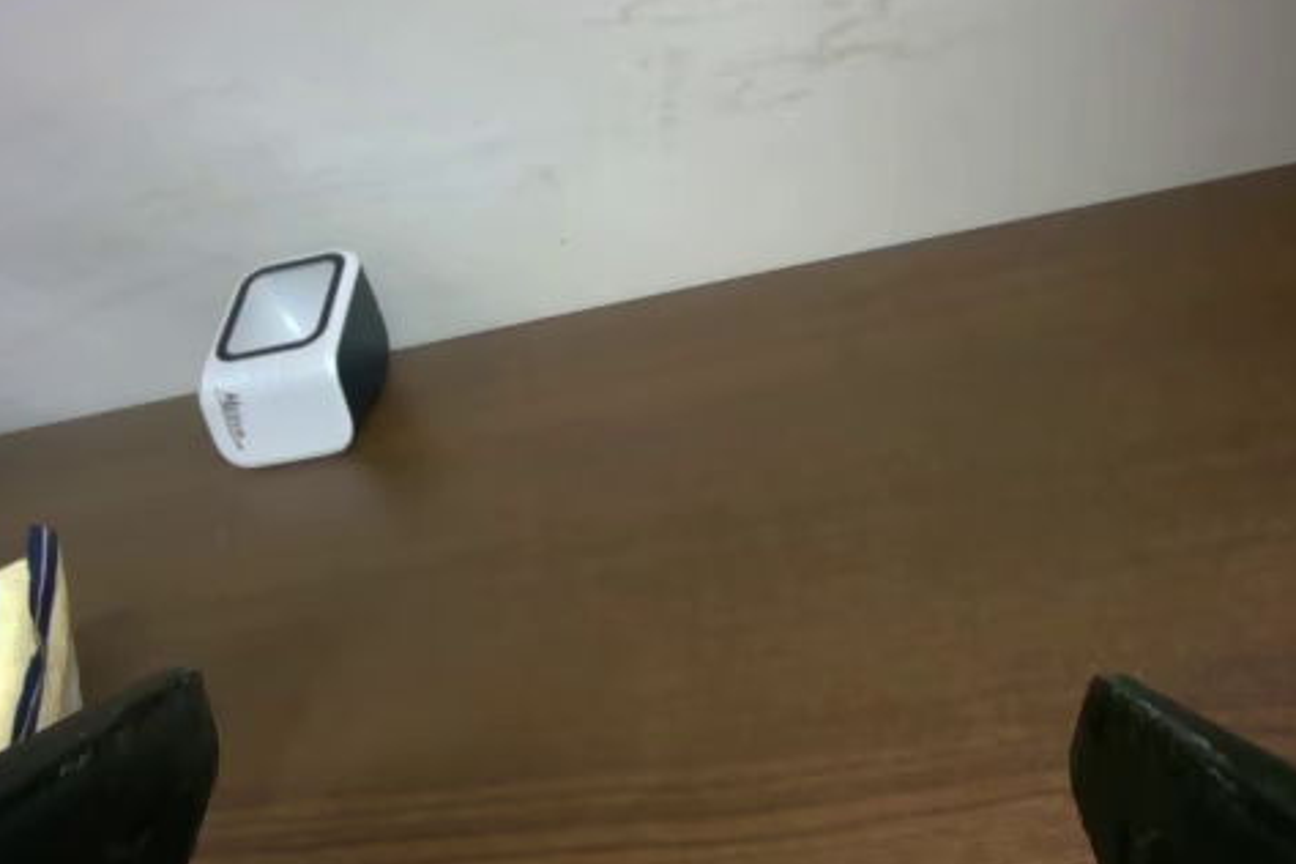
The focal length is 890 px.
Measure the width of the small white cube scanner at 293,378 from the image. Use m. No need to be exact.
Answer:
0.12 metres.
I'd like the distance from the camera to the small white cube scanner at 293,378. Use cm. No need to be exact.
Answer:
51 centimetres.
